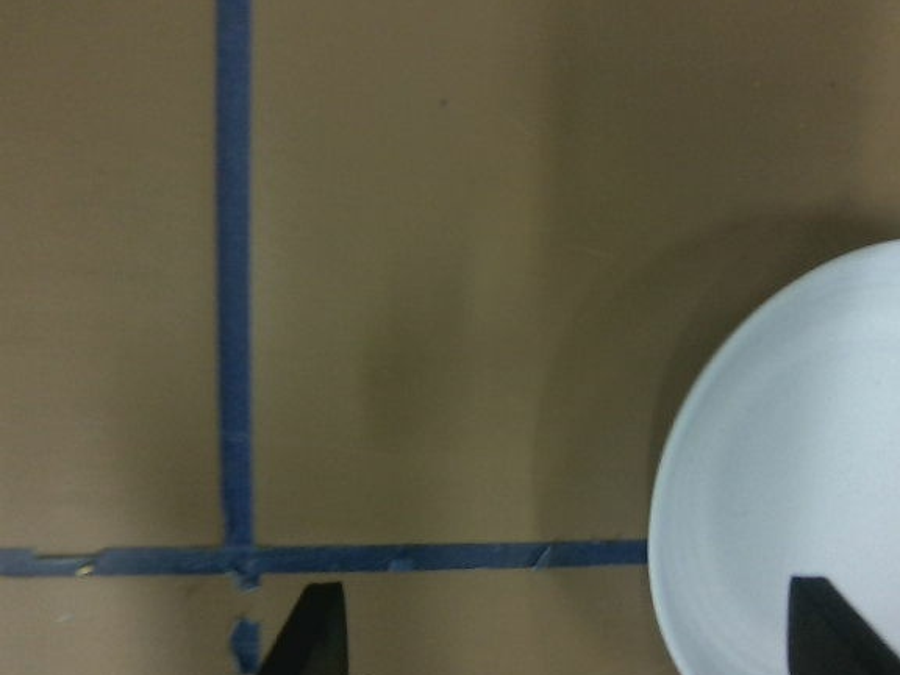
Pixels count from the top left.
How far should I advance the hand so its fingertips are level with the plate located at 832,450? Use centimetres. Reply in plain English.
In the gripper's forward direction, the gap from the tips to the plate located at 832,450 measures 11.4 cm.
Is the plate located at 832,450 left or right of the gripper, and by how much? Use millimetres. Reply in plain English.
Relative to the jaws, the side-to-side position of the plate located at 832,450 is 110 mm to the right.
